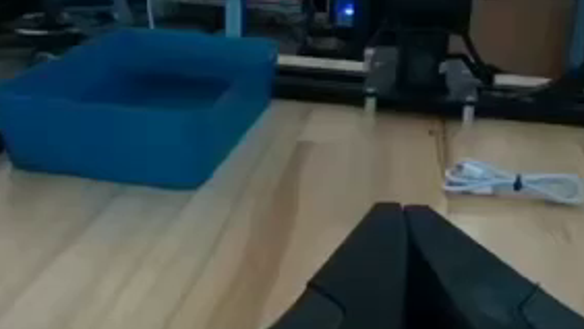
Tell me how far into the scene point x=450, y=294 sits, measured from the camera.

7.5cm.

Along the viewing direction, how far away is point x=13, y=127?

55.6cm.

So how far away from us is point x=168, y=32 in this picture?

76.8cm.

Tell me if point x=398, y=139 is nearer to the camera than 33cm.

Nope.

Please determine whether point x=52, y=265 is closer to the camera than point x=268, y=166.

Yep.

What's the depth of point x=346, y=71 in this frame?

82.7cm.

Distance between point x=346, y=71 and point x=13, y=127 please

40.7cm.

